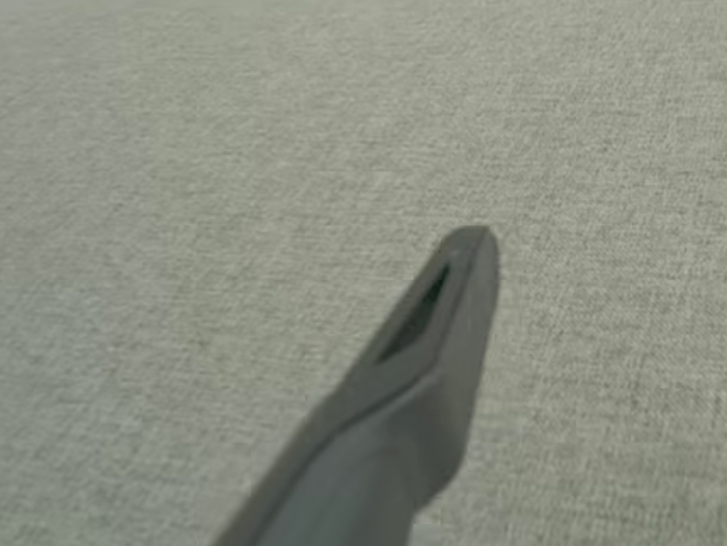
the surface at (x=148, y=17) depth value:
39 cm.
distance from camera to the surface at (x=636, y=258):
18 cm.
the surface at (x=651, y=395) z distance from camera:
15 cm.
line length the surface at (x=636, y=258) to the surface at (x=144, y=480):
11 cm.
the surface at (x=233, y=451) or the surface at (x=194, y=183) farther away:
The surface at (x=194, y=183).
the surface at (x=722, y=231) distance to camera:
17 cm.
camera depth of the surface at (x=144, y=480):
19 cm.
